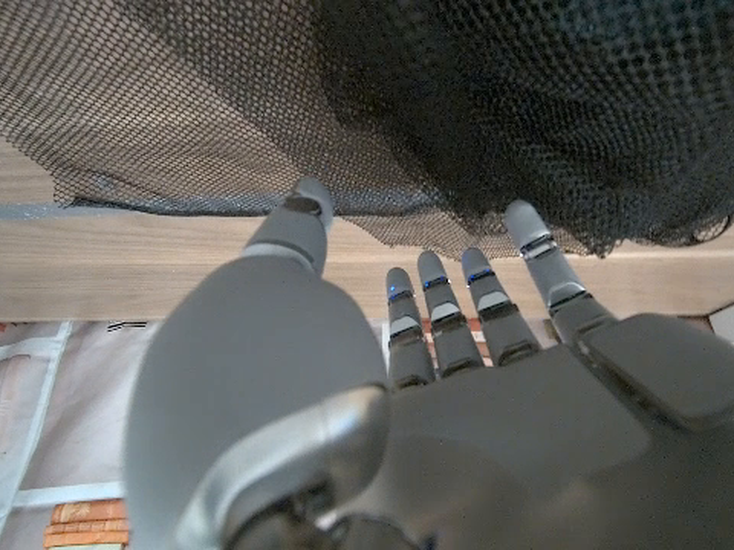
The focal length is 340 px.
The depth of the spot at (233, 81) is 19.7cm.
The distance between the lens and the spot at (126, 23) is 17.7cm.
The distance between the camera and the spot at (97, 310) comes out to 52.8cm.
